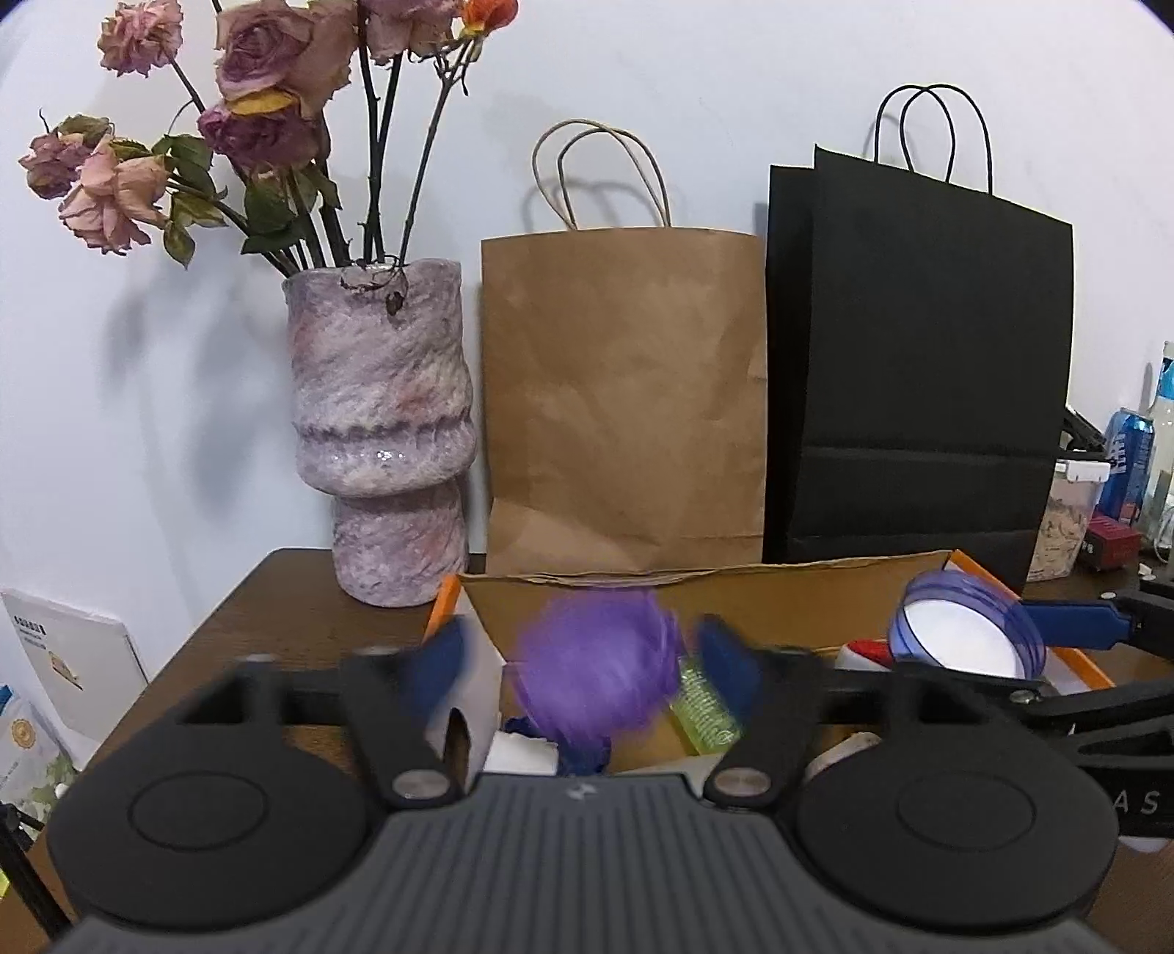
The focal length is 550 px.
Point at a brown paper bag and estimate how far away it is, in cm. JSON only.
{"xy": [624, 396], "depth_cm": 36.6}
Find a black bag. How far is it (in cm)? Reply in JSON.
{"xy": [917, 368], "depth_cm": 31.4}
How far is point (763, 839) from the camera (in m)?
0.048
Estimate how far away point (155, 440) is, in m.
0.450
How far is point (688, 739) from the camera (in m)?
0.256
